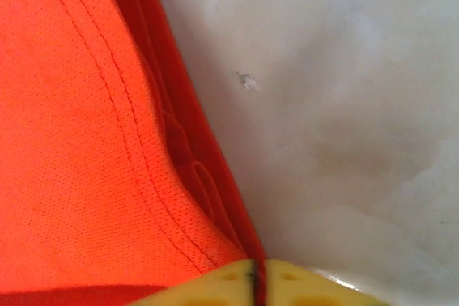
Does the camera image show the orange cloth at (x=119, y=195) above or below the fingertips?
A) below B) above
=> B)
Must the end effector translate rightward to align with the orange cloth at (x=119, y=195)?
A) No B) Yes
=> A)
